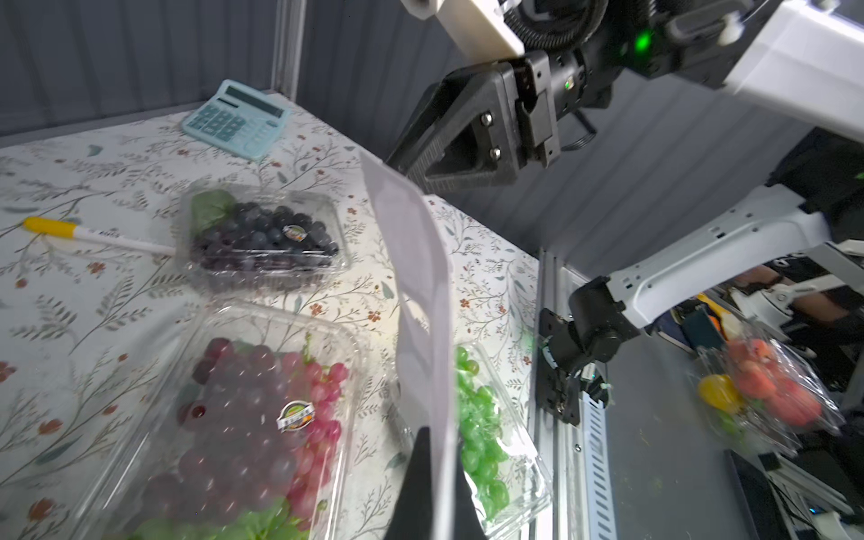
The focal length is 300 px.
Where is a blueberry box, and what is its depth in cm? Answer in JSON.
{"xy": [267, 237], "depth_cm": 35.1}
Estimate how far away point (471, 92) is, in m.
0.186
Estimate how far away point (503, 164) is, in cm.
20.7
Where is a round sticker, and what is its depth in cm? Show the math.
Location: (295, 414)
Edge pixels: (280, 415), (313, 415)
Span in pixels = 313 - 280 = 33 px
True span ~ 2.3 cm
Depth = focal length * true span / span in pixels = 300 * 2.3 / 33 = 20.9 cm
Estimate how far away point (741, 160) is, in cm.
54.4
